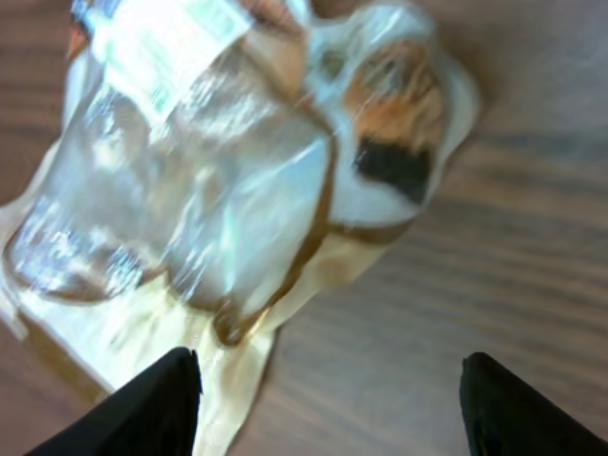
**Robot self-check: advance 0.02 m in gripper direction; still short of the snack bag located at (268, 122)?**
Yes.

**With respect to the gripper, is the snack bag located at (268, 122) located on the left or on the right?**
Left.

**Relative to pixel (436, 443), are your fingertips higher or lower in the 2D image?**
Higher.

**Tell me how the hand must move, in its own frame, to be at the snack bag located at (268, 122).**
Left 0.021 m, up 0.044 m, forward 0.052 m.

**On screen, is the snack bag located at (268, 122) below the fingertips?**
No.

